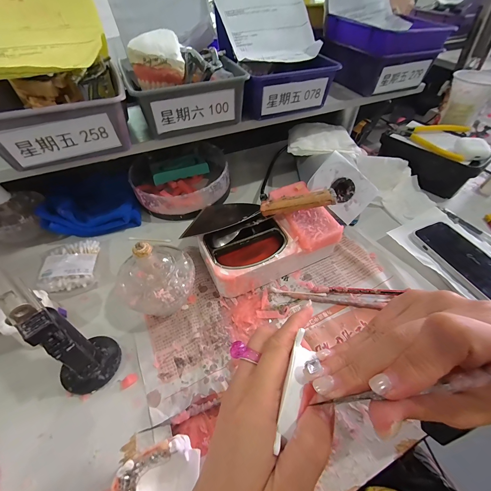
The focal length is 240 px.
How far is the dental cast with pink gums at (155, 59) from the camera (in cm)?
30.2
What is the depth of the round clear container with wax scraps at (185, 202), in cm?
46.4
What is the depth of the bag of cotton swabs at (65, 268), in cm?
35.0
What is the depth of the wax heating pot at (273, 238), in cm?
36.0
